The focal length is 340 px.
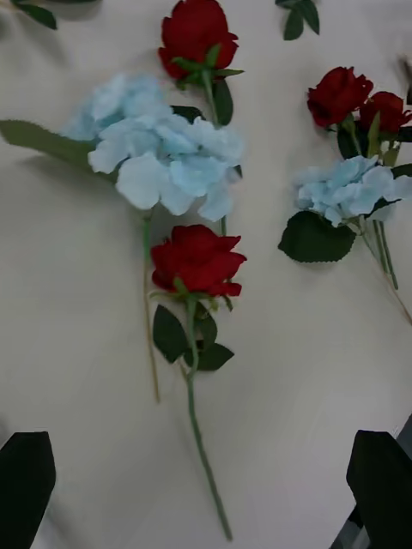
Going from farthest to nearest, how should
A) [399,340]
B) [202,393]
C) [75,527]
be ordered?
1. [399,340]
2. [202,393]
3. [75,527]

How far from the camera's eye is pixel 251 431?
366 mm

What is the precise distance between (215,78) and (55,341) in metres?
0.351

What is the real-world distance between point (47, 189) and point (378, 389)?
493mm

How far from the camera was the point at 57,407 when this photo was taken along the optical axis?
0.280 m

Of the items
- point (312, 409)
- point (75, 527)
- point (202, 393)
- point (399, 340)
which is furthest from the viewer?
point (399, 340)

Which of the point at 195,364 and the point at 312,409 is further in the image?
the point at 312,409

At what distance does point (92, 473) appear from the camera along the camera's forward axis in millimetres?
284

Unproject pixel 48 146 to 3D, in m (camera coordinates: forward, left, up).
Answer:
(0.265, 0.123, 0.102)

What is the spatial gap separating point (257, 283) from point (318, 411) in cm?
17.9

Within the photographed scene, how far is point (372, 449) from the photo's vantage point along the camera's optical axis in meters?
0.094

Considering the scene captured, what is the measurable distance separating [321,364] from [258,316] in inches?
4.53

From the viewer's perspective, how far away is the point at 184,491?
319 millimetres

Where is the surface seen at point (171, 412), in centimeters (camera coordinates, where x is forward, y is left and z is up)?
(32.6, 3.2, -13.4)

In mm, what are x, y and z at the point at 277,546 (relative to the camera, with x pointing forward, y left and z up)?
(357, -79, -293)

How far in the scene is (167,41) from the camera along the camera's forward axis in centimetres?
36.2

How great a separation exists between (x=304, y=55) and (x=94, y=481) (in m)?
0.637

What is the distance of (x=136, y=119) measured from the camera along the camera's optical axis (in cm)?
25.7

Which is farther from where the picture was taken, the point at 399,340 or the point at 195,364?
the point at 399,340

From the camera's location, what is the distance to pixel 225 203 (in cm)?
29.1

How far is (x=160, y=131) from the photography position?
10.04 inches

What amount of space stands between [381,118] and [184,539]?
60.3 cm
